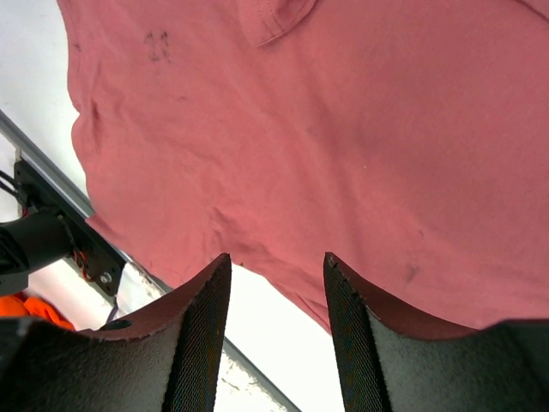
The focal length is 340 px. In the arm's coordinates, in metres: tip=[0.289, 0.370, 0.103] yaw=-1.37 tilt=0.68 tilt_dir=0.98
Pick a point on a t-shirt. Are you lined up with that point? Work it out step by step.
T-shirt: pixel (343, 129)
Going straight down, the gripper lands at: (346, 191)
Error right in the picture ≈ -0.004 m
Error up in the picture ≈ 0.040 m
Picture right, in the arm's axes = (cos(yaw), sin(yaw)) = (cos(-1.37), sin(-1.37)) = (0.199, -0.980)
Picture up, in the arm's axes = (-sin(yaw), cos(yaw)) = (0.980, 0.199)
Move = error right · picture right + error up · picture up = -0.004 · (0.199, -0.980) + 0.040 · (0.980, 0.199) = (0.038, 0.012) m
Goal = tip + move = (0.289, 0.370) + (0.038, 0.012) = (0.327, 0.382) m
Length of the move = √(0.038² + 0.012²) = 0.040 m
Lined up (within 0.02 m)? 0.040 ≥ 0.02, so no
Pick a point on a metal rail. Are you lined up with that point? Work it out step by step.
Metal rail: pixel (52, 171)
Going straight down, the gripper lands at: (346, 191)
Error right in the picture ≈ -0.375 m
Error up in the picture ≈ -0.042 m, after correcting for the viewing angle (in raw pixels, the point is above the landing spot)
Picture right, in the arm's axes = (cos(yaw), sin(yaw)) = (cos(-1.37), sin(-1.37)) = (0.199, -0.980)
Picture up, in the arm's axes = (-sin(yaw), cos(yaw)) = (0.980, 0.199)
Move = error right · picture right + error up · picture up = -0.375 · (0.199, -0.980) + (-0.042) · (0.980, 0.199) = (-0.116, 0.359) m
Goal = tip + move = (0.289, 0.370) + (-0.116, 0.359) = (0.173, 0.729) m
Length of the move = √((-0.116)² + 0.359²) = 0.377 m
Lined up (within 0.02 m)? 0.377 ≥ 0.02, so no
